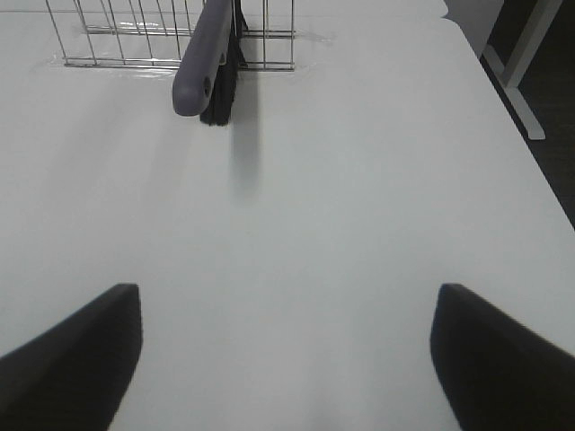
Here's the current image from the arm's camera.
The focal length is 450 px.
**left or right of the jaws: the brush handle**
Left for the brush handle.

**Still short of the brush handle after the jaws advance 23 inches straight ahead? Yes or no?**
No

**Before grasping, in my camera's picture, do I need to go up or down to point straight at the brush handle?**
Move the hand up.

